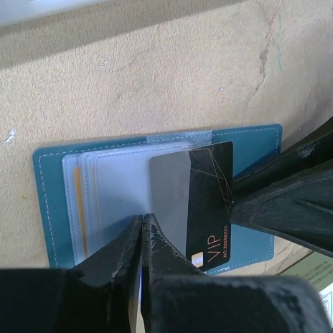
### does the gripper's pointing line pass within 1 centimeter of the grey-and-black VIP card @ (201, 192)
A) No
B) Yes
A) No

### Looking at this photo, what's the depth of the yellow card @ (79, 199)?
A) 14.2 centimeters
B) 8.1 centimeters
A) 14.2 centimeters

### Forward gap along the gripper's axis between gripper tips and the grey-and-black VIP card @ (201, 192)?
2.1 centimeters

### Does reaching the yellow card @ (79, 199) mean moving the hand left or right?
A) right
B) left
B) left

